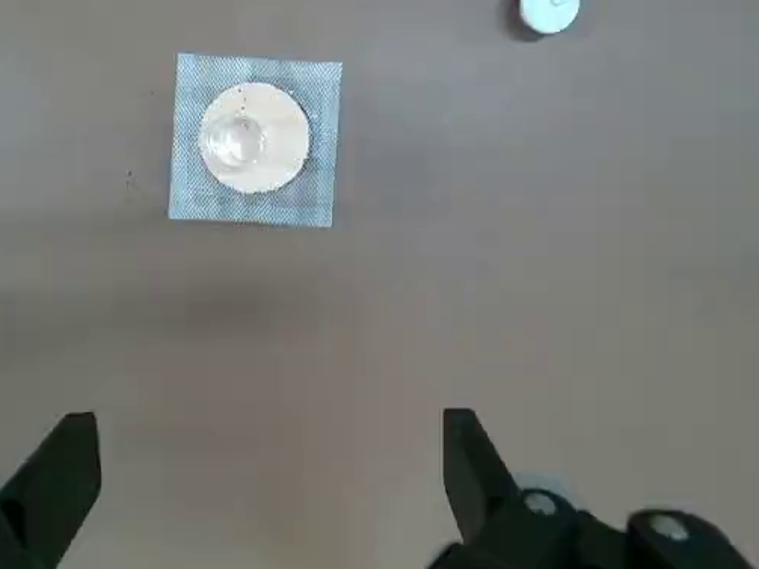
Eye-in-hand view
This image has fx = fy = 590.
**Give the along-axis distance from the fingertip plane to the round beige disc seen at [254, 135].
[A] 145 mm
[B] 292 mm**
[B]

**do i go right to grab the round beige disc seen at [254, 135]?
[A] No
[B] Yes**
[A]

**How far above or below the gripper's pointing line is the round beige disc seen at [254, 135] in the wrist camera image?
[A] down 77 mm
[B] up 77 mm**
[B]

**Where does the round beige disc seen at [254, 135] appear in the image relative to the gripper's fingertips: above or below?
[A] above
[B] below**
[A]

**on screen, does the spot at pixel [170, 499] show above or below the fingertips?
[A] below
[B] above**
[A]

